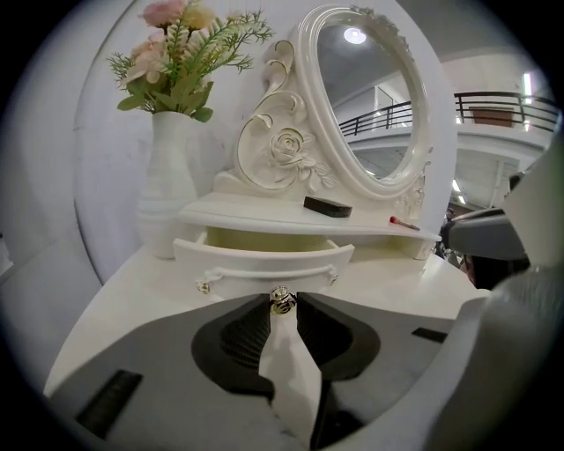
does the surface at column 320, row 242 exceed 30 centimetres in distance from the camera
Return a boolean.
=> False
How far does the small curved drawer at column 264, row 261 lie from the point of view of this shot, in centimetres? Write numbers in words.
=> Eleven centimetres.
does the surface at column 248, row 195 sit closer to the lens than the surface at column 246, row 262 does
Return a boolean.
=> False
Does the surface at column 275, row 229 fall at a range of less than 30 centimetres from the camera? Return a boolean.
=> True
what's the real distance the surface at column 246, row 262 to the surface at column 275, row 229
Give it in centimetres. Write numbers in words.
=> Four centimetres.
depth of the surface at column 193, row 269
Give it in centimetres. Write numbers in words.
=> Ten centimetres.
